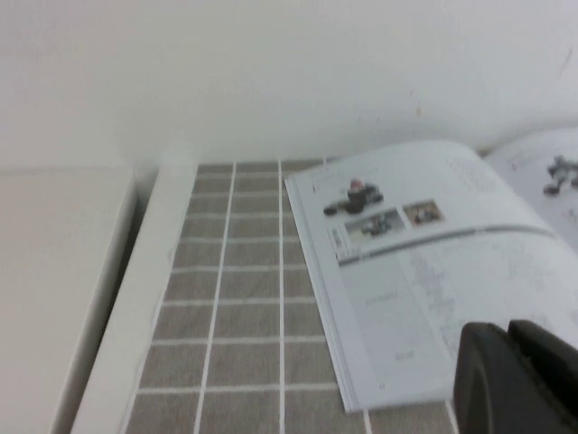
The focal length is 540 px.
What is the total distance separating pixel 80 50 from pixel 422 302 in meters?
0.38

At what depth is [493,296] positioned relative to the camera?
39.3 cm

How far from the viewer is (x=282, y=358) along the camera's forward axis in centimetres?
36.0

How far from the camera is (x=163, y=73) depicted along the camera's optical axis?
1.753 feet

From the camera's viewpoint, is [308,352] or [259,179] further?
[259,179]

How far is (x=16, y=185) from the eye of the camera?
1.899ft

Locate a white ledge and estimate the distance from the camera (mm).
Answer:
(54,272), 450 mm

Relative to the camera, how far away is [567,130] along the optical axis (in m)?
0.57

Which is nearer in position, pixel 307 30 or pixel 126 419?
pixel 126 419

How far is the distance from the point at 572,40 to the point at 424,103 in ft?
0.48

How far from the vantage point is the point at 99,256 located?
468 millimetres

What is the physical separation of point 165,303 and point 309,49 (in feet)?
0.91

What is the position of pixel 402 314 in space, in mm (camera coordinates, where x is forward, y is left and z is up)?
(387, -83, -64)

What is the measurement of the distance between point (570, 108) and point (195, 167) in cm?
40.2

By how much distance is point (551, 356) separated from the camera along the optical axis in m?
0.09

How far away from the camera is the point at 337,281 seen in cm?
42.2

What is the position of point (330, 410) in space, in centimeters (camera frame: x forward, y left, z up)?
(32.5, -2.7, -11.0)
